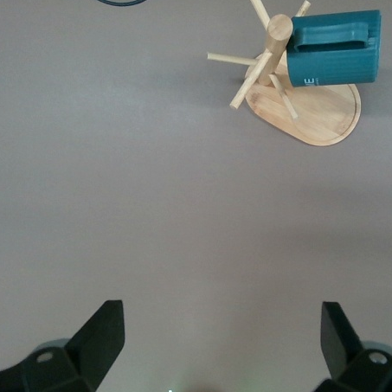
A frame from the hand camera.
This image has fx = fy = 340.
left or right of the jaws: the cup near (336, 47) That's right.
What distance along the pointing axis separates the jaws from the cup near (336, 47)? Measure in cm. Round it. About 20cm along the axis.
